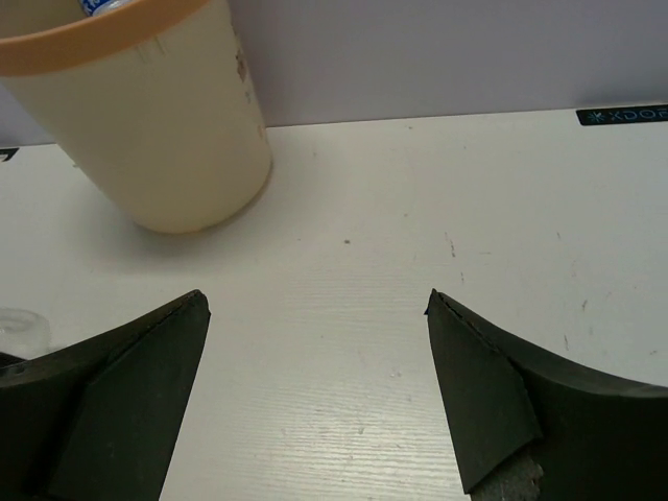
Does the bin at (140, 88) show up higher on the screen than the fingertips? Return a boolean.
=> True.
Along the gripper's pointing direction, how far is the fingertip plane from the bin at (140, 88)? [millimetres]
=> ~240 millimeters.
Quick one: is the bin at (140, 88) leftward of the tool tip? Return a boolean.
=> True
